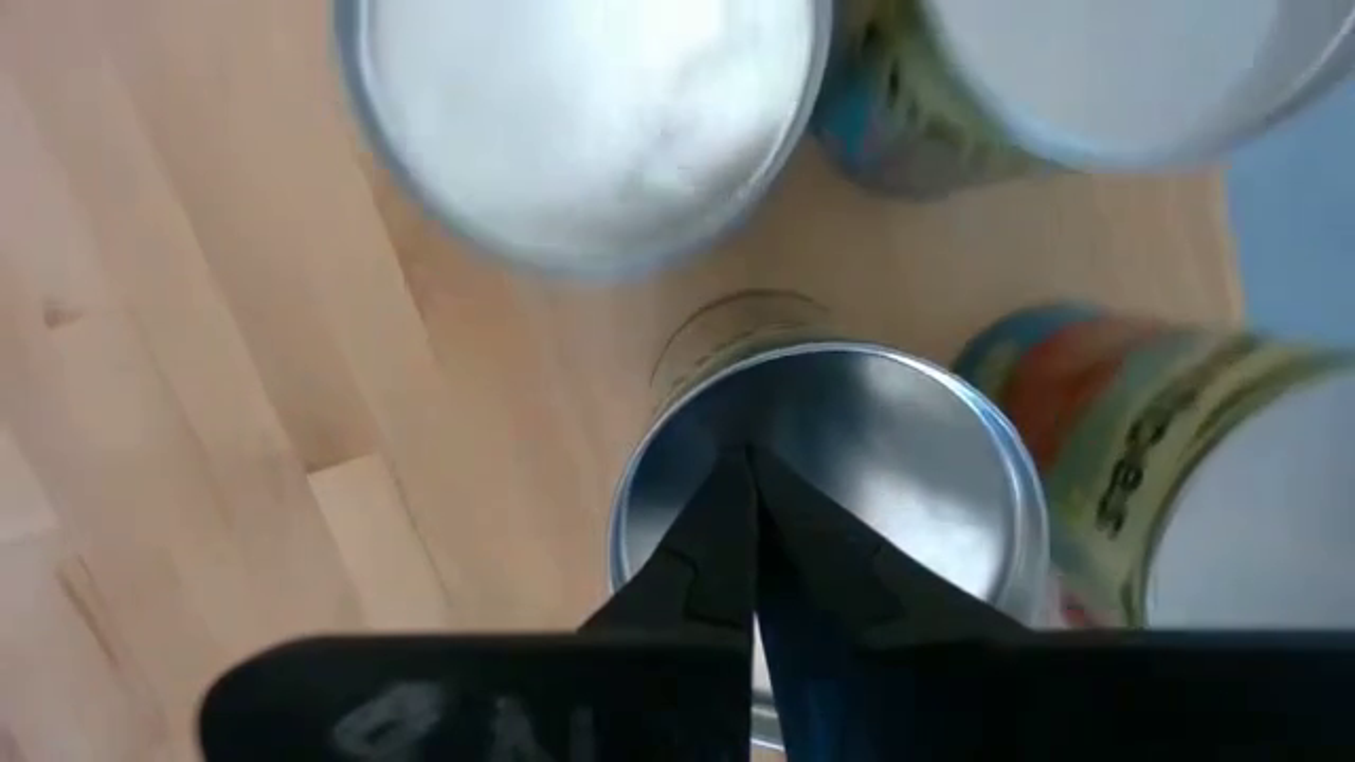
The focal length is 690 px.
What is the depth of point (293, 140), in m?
0.332
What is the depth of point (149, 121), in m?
0.332
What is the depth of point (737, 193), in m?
0.098
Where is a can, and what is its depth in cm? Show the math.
Position in the image: (873, 422)
Endpoints: (645, 435), (1031, 468)
Span in the image = √((1031 − 645)² + (468 − 435)²) = 387 px
Physical span ≈ 6.6 cm
Depth = focal length × physical span / span in the image = 690 × 6.6 / 387 = 11.8 cm
